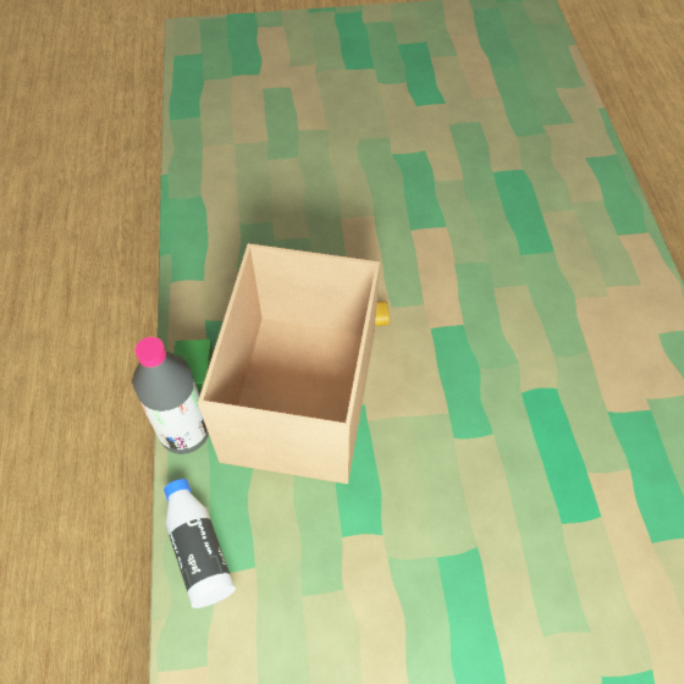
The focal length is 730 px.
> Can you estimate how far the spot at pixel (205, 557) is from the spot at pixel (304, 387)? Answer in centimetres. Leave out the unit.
26.5
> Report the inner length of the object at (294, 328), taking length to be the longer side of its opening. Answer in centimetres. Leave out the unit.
21.7
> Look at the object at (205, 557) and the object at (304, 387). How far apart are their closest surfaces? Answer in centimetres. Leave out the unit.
4.8
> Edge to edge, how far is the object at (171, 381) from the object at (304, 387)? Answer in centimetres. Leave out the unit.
2.3
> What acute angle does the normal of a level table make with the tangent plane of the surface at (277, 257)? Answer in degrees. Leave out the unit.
1
